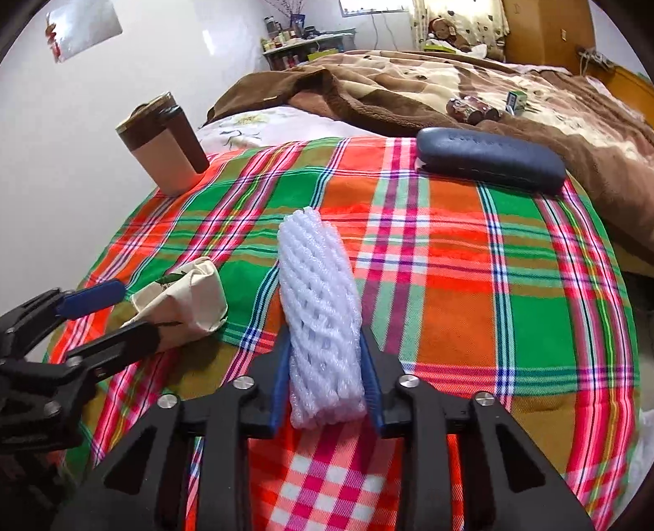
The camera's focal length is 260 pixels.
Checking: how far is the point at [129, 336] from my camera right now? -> 92 mm.
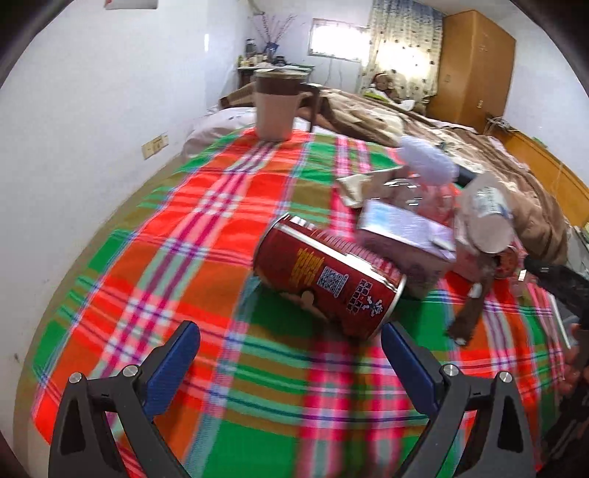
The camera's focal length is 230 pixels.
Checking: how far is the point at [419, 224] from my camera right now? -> 137 mm.
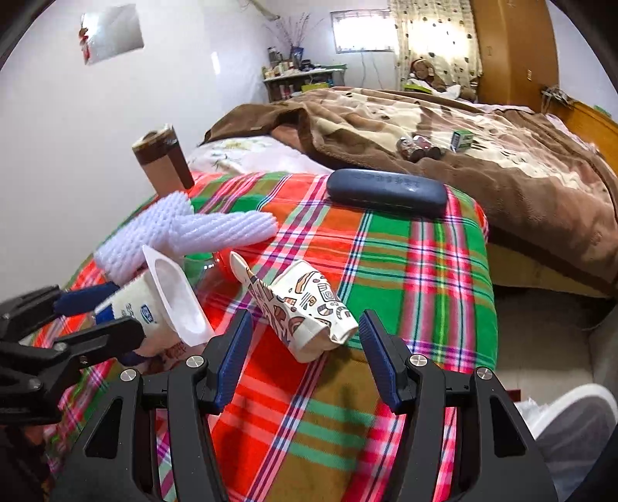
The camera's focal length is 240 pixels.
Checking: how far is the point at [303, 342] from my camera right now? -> 120 mm.
